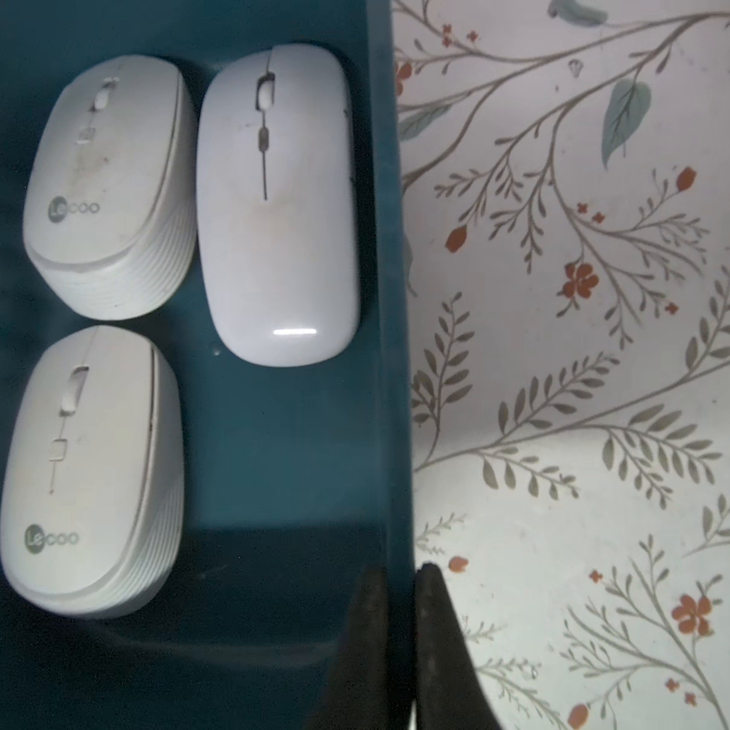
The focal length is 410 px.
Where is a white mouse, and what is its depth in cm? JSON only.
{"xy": [275, 188], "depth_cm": 13.3}
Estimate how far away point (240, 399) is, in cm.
16.4
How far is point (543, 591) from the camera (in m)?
0.146
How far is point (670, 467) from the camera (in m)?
0.144
